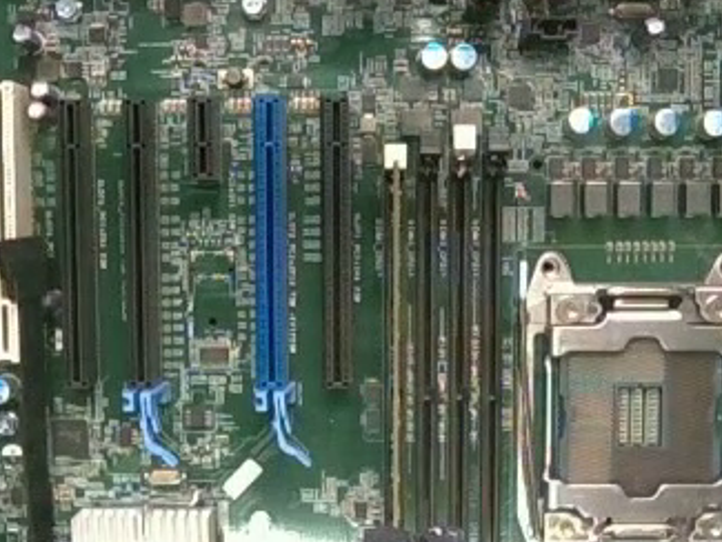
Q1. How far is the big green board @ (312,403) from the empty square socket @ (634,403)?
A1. About 10.2 centimetres.

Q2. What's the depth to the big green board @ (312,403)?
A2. Maybe 28.1 centimetres.

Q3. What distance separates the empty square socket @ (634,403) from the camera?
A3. Roughly 27.7 centimetres from the viewpoint.

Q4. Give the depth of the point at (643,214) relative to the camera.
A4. The point at (643,214) sits about 27.5 centimetres away.

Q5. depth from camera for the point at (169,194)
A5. Approximately 27.8 centimetres.

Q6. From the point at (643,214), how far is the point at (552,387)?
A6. 6.2 centimetres

